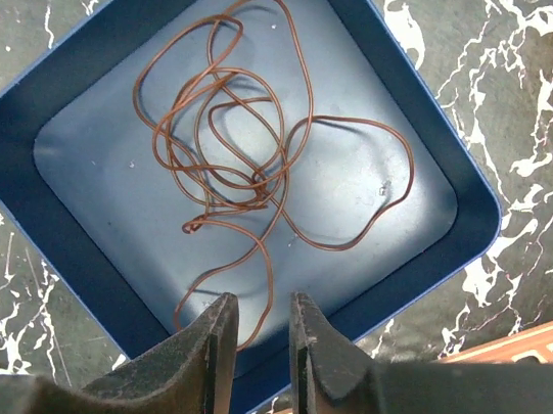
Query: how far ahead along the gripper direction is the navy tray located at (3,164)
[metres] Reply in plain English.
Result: Around 0.090 m to go.
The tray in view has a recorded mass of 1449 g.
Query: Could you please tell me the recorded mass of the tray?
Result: The tray's recorded mass is 1449 g.
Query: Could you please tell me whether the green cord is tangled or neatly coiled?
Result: It's tangled, but brown, not green.
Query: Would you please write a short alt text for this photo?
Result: A tangled brown cord lies in a blue tray on a marble-patterned surface, with dark gripper fingers at the bottom edge.
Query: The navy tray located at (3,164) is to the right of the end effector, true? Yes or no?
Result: No.
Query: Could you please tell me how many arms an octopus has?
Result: Eight arms.
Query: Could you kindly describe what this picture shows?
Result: Seen from above, a dark gripper is positioned over a blue tray holding a loosely tangled brown cord, on a grey surface with white veins.
